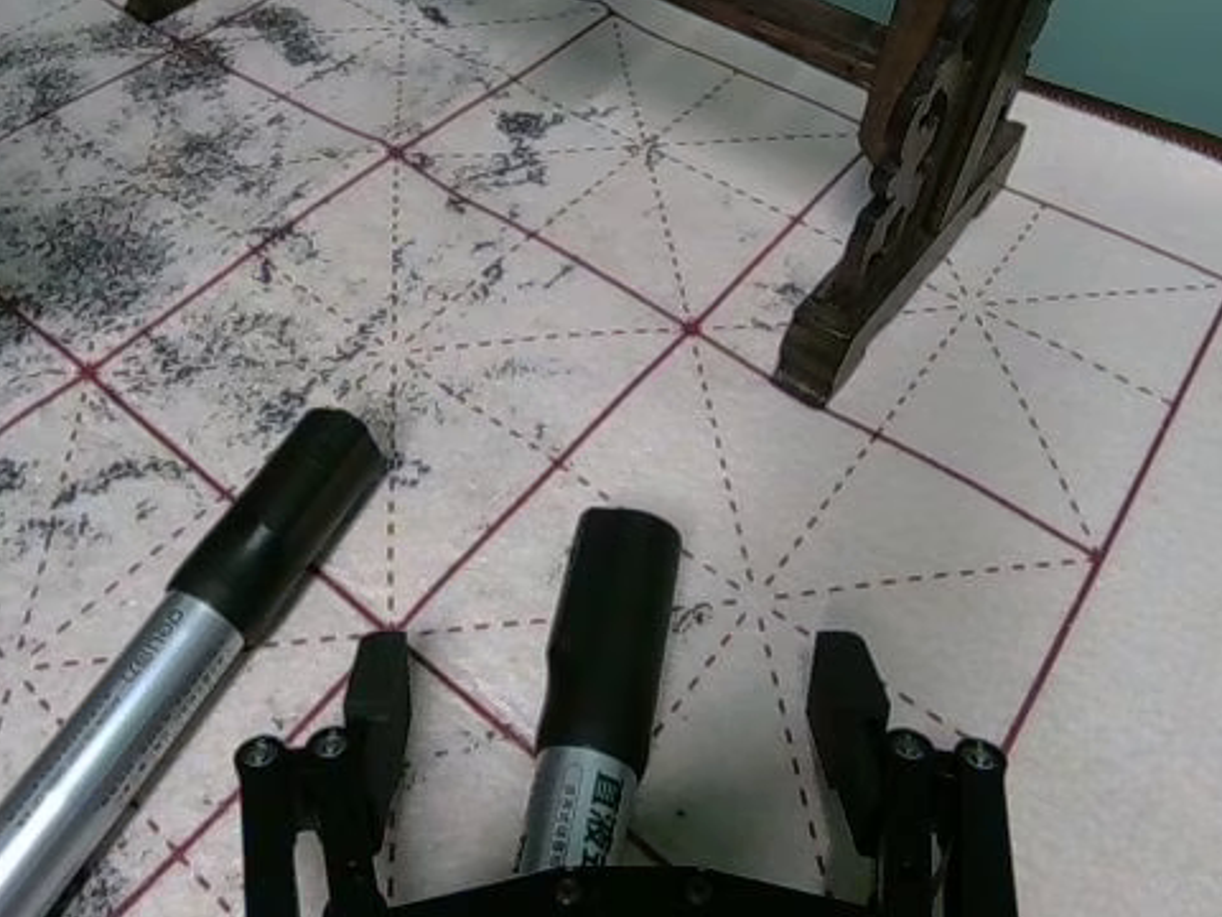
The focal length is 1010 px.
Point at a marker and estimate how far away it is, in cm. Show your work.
Pixel: (232, 587)
Endpoints: (104, 675), (178, 733)
Apparent size = √((178 − 104)² + (733 − 675)²) = 94 px
True size ≈ 1.6 cm
Distance from the camera = focal length × true size ÷ apparent size = 1010 × 1.6 ÷ 94 = 17.2 cm
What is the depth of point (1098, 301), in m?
0.247
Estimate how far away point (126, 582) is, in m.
0.197
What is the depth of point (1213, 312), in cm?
24.5
